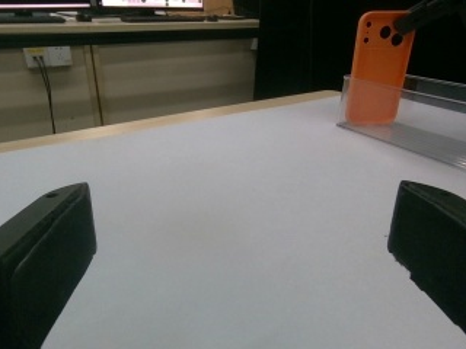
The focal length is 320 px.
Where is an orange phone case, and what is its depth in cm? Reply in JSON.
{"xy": [382, 51], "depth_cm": 44.2}
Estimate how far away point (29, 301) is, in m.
0.06
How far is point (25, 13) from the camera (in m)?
1.53
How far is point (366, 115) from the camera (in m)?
0.44
